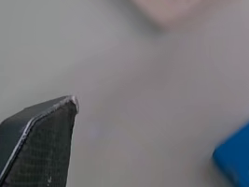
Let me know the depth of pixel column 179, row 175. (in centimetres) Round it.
13 cm
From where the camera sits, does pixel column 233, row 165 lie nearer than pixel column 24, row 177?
no
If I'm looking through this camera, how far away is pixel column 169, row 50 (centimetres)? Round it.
16 cm
